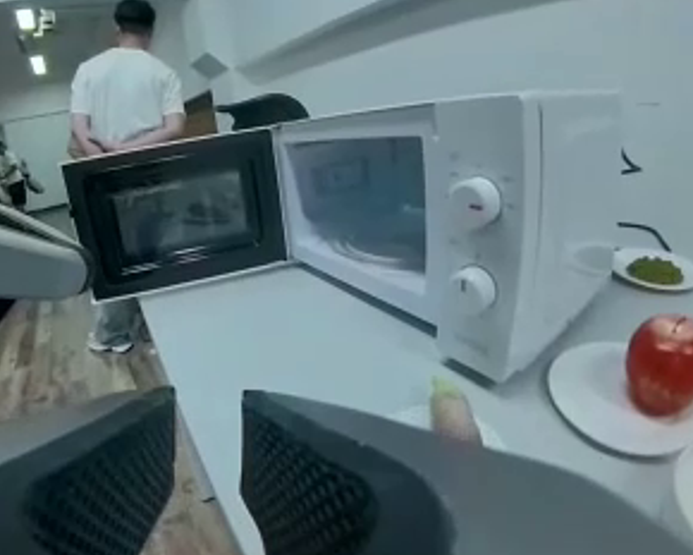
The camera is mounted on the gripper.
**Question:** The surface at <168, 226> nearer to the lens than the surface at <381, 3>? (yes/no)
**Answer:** Yes.

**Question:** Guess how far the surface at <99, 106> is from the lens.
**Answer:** 42.1 inches.

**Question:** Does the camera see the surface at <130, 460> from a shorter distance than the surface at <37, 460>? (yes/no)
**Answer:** No.

